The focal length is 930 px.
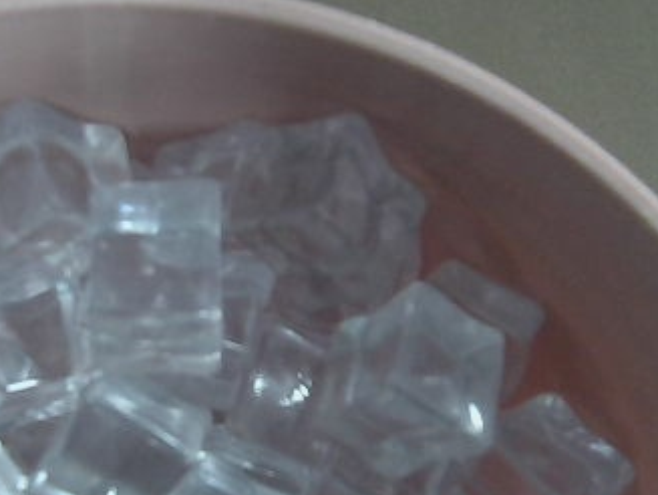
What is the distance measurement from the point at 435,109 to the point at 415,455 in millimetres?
58

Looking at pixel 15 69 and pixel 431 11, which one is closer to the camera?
pixel 15 69

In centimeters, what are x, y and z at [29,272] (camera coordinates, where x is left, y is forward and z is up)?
(4.9, 14.9, -0.4)

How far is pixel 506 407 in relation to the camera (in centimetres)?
16.6

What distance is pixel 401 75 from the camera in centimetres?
12.4

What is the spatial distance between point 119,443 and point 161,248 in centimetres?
3.3

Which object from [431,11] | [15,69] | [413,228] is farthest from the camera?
[431,11]

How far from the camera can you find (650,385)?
0.15 meters

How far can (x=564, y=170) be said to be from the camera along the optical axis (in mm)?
127

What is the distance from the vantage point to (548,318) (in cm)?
16.1

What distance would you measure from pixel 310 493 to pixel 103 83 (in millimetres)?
75

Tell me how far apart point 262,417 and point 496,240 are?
48mm

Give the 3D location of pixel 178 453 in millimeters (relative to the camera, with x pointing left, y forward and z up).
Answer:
(25, 149, -34)

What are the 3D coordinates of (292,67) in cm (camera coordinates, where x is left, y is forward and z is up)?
(0.5, 13.2, 2.5)

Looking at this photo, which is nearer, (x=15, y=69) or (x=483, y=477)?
(x=15, y=69)

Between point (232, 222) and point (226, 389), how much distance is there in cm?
2.8

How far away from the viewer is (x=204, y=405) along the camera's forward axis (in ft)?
0.50

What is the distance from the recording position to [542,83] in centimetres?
22.0

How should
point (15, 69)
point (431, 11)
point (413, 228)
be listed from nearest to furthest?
point (15, 69), point (413, 228), point (431, 11)

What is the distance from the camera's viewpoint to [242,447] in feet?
0.50

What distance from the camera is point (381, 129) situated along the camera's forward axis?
0.14 meters

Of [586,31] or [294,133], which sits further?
[586,31]

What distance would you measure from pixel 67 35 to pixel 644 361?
9.8 centimetres
